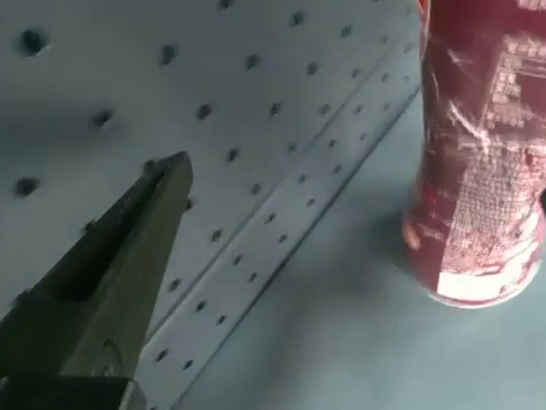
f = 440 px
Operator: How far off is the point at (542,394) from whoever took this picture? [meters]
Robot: Looks like 0.183 meters.
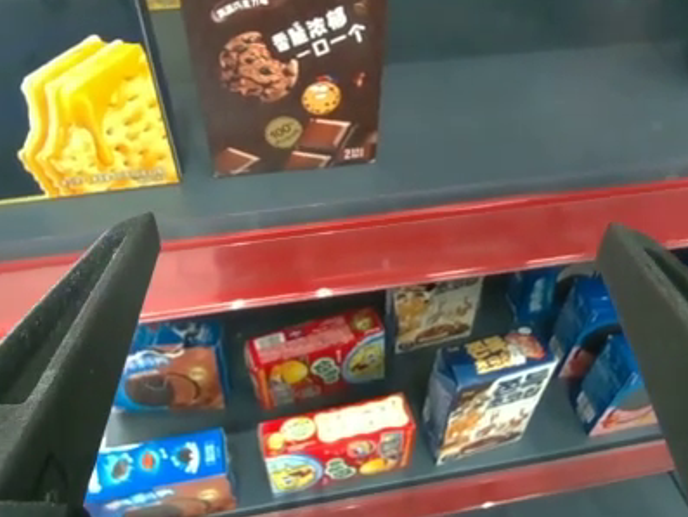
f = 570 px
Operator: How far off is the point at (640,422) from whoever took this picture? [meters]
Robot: Looks like 0.629 meters.
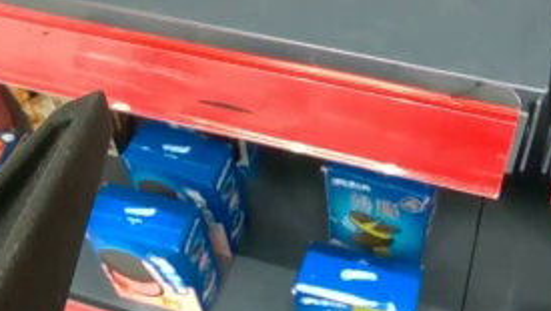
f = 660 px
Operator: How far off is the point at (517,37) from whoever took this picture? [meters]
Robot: Looks like 0.278 meters.
